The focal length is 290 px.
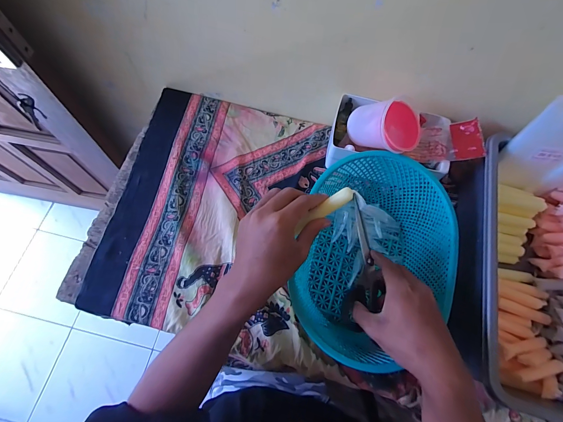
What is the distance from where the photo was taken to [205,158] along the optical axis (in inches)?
21.61

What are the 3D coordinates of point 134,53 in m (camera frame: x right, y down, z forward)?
(-0.280, -0.299, 0.555)

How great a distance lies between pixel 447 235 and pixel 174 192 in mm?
454

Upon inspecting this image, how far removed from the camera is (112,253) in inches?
18.62

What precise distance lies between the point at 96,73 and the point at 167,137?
0.783 ft

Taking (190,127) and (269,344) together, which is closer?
(269,344)

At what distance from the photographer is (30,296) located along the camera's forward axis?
1126mm

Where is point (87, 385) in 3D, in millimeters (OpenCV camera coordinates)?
(-684, 614, 1013)

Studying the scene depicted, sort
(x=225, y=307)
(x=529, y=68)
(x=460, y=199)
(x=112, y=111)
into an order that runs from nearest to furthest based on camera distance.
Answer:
1. (x=225, y=307)
2. (x=529, y=68)
3. (x=460, y=199)
4. (x=112, y=111)

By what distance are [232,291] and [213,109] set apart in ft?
1.34

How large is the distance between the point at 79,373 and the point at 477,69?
1385 mm

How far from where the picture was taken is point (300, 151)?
1.867 feet

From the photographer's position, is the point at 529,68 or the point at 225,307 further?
the point at 529,68

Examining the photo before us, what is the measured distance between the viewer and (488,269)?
0.39 metres

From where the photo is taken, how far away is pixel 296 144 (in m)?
0.57

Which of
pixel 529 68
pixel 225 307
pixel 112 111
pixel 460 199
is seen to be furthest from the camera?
pixel 112 111

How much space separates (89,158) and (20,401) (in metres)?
0.84

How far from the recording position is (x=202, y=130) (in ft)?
1.88

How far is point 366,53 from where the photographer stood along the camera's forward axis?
446mm

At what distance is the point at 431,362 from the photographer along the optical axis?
0.975ft

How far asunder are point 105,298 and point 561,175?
0.74 meters

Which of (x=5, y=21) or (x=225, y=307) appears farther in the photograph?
(x=5, y=21)

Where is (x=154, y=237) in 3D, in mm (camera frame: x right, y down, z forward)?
(-215, 45, 491)
